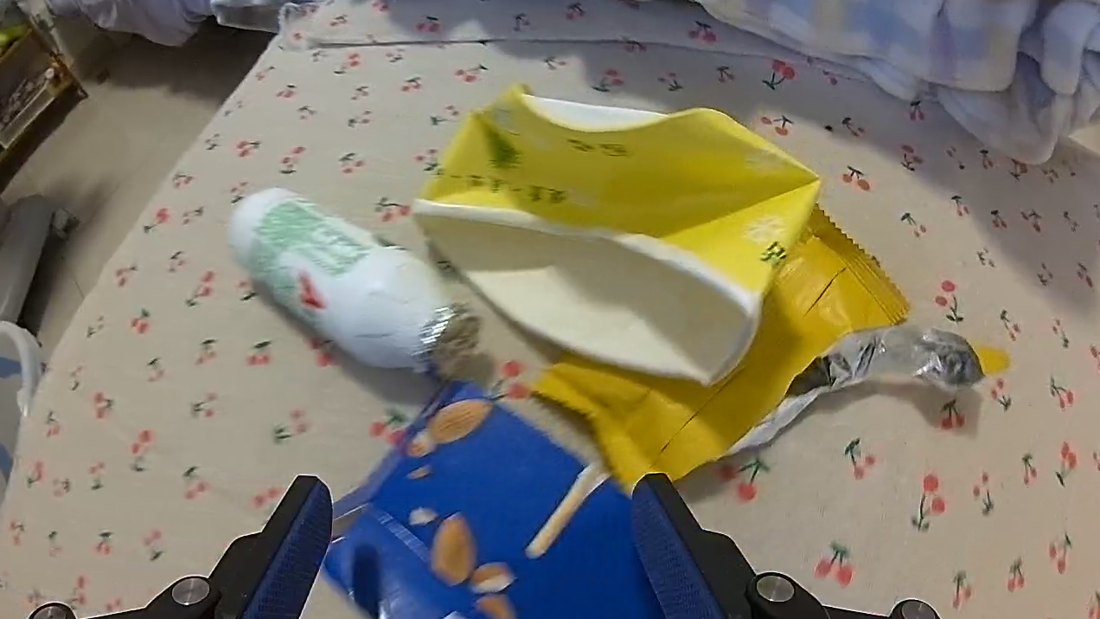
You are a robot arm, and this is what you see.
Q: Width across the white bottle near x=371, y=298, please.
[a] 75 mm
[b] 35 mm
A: b
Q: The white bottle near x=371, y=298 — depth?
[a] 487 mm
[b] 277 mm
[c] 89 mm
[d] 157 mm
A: d
